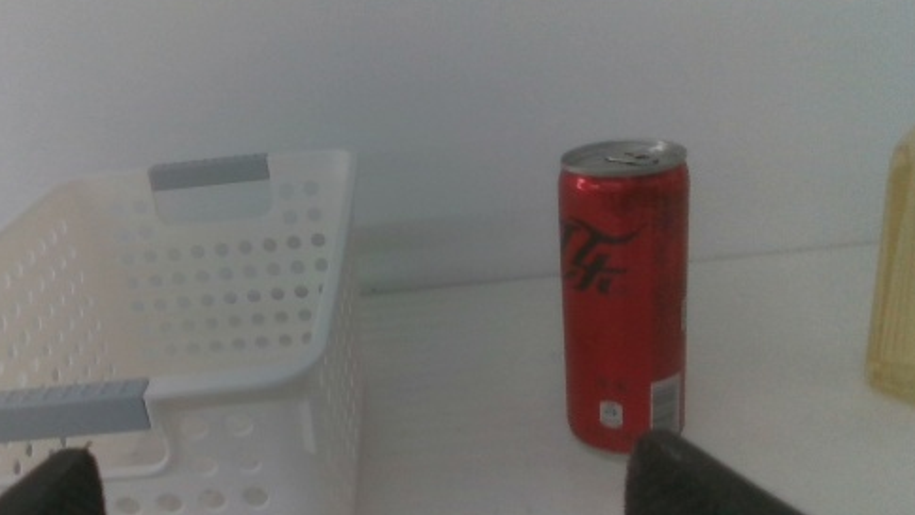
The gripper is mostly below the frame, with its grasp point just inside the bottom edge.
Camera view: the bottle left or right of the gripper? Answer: right
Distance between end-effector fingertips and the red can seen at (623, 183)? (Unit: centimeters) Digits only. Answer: 28.0
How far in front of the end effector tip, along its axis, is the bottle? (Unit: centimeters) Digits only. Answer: 29.3
